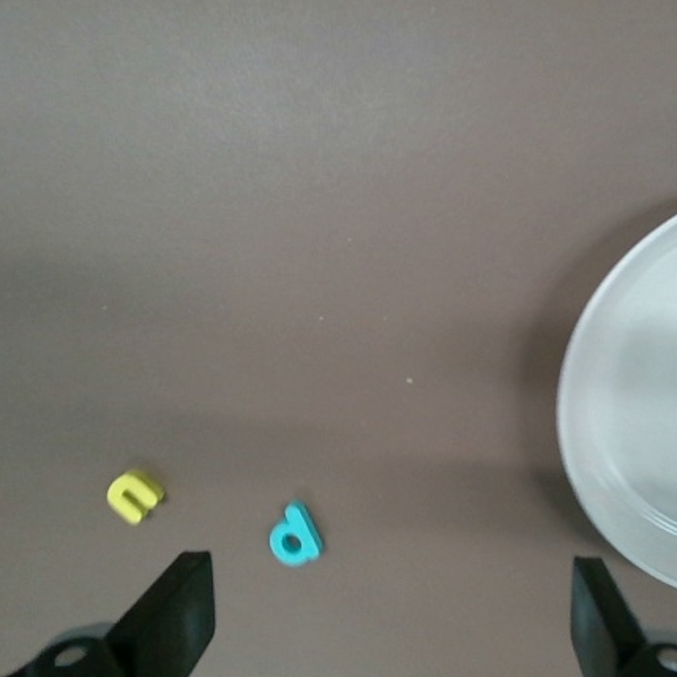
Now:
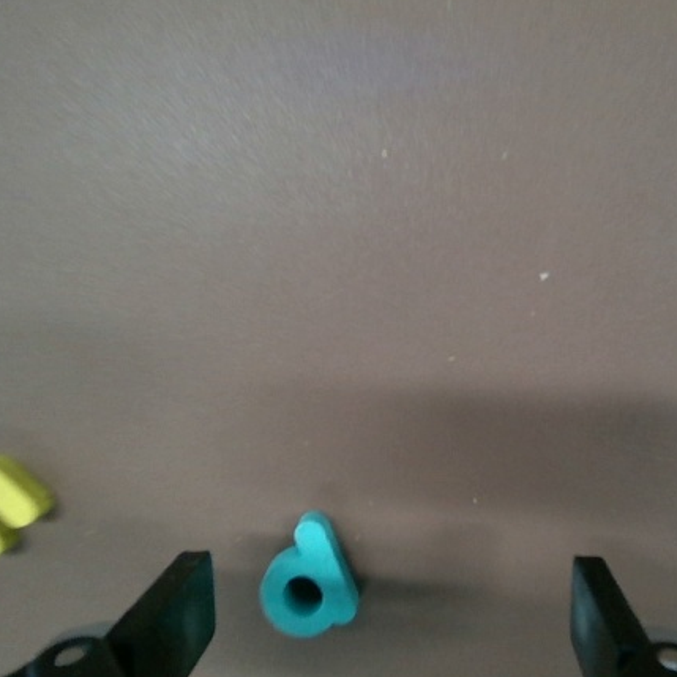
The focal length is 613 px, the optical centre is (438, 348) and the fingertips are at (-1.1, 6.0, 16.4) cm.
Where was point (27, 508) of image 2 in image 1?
[153, 498]
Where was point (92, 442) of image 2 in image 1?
[182, 463]
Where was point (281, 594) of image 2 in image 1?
[280, 543]
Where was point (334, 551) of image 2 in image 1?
[306, 522]
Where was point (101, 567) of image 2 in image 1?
[191, 527]
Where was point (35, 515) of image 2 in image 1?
[157, 501]
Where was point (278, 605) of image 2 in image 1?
[279, 548]
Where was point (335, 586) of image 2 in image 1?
[308, 539]
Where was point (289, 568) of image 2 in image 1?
[283, 530]
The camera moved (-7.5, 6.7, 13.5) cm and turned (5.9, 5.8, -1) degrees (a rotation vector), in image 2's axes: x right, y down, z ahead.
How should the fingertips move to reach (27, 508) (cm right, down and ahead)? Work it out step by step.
In image 1: (153, 498)
Lens distortion: small
Corrected for the turn = (153, 498) rotated by (-5.9, -5.8, 1) degrees = (59, 571)
Disparity in y = 571 - 508 = 63 px
Pixels from centre = 571 - 348 = 223 px
Depth = (focal length * move down - pixels from centre * move ahead) / disparity = (613 * 6.7 - 223 * 13.5) / 63 = (4107.1 - 3010.5) / 63 = 1096.6 / 63 = 17.4 cm
Right of the camera ~ -11.8 cm
Down from the camera ~ 4.7 cm
Offset = (right, down, depth) - fingertips = (-11.8, 4.7, 17.4) - (-1.1, 6.0, 16.4) = (-10.7, -1.3, 1.0) cm
Would closing now pinch that exact spot? no
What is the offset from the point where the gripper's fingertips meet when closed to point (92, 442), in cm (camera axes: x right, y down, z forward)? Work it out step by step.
In image 1: (182, 463)
Lens distortion: small
Corrected for the turn = (182, 463) rotated by (-5.9, -5.8, 1) degrees = (95, 532)
Disparity in y = 532 - 442 = 90 px
Pixels from centre = 532 - 348 = 184 px
Depth = (focal length * move down - pixels from centre * move ahead) / disparity = (613 * 6.7 - 184 * 13.5) / 90 = (4107.1 - 2484) / 90 = 1623.1 / 90 = 18.0 cm
Right of the camera = (x - centre x) * depth / focal length = (92 - 438) * 18.0 / 613 = -10.2 cm
Down from the camera = (y - centre y) * depth / focal length = (442 - 348) * 18.0 / 613 = 2.8 cm
Offset = (right, down, depth) - fingertips = (-10.2, 2.8, 18.0) - (-1.1, 6.0, 16.4) = (-9.1, -3.2, 1.6) cm
Would closing now pinch that exact spot? no
